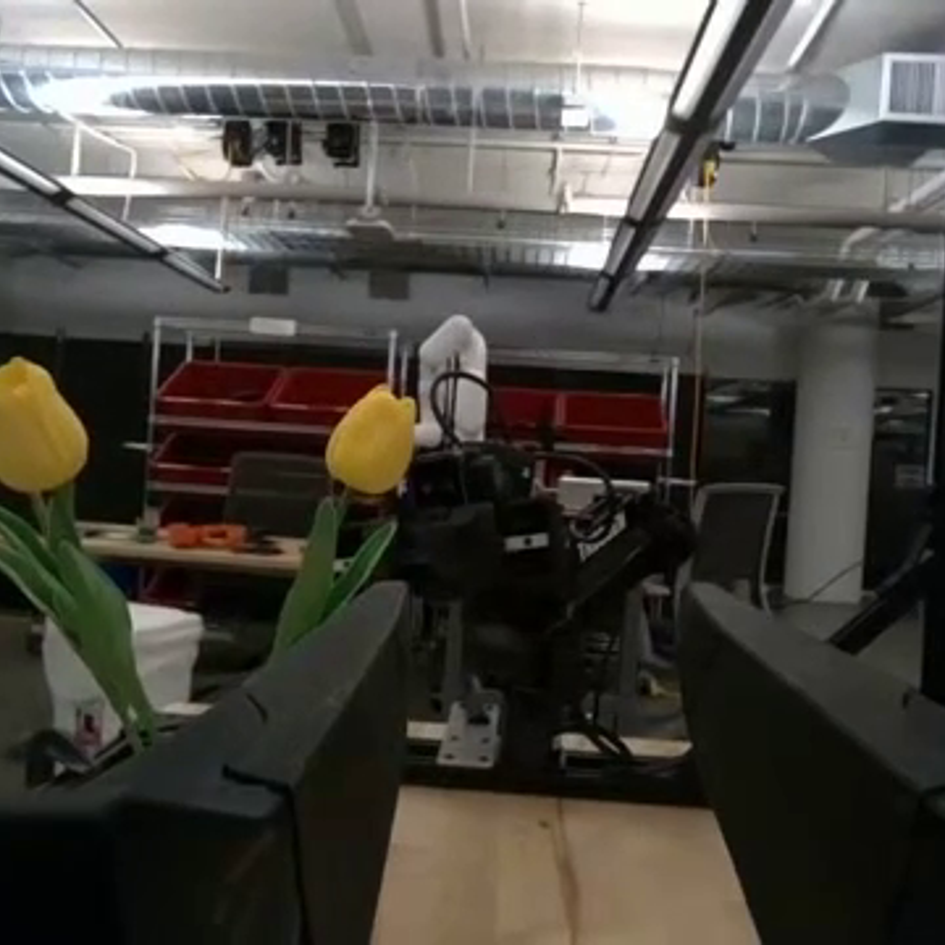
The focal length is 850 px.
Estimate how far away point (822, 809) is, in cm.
7.0
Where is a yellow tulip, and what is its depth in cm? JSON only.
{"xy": [14, 418], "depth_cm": 36.3}
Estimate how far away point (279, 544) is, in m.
3.095
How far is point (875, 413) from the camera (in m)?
5.235
